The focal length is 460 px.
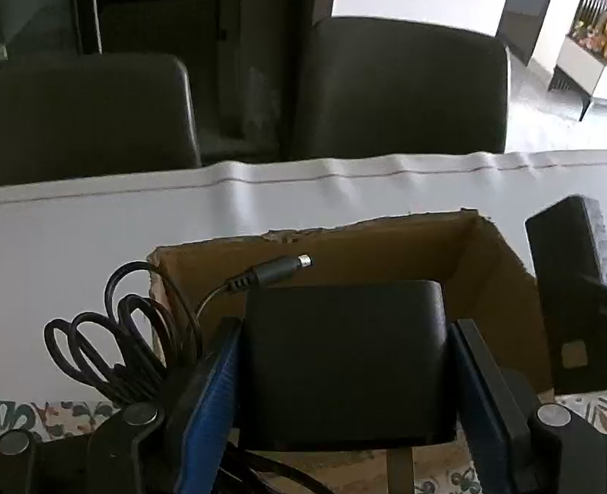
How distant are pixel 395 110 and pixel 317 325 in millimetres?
685

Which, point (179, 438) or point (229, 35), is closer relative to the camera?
point (179, 438)

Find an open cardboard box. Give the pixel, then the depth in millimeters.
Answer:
(352, 252), 299 millimeters

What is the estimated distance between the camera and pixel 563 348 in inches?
5.27

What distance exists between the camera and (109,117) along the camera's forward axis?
21.01 inches

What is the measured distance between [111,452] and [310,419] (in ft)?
0.152

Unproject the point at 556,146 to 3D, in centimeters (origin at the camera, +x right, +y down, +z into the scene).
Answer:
(127.9, -49.8, 200.4)

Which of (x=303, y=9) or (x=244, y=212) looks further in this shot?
(x=303, y=9)

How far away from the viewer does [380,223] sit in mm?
295

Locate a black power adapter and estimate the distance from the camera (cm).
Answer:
(348, 362), 10.3 cm

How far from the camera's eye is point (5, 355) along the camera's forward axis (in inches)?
14.16

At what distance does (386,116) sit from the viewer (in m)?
0.731

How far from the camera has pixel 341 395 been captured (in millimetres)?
100

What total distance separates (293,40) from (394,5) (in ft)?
1.328

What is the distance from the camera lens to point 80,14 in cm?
113.4

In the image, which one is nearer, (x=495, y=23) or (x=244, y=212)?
(x=244, y=212)

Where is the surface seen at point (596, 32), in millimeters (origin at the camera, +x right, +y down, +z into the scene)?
(1688, -1235, 2014)

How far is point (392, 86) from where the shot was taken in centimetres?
71.0

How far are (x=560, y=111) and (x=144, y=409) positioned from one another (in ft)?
9.138
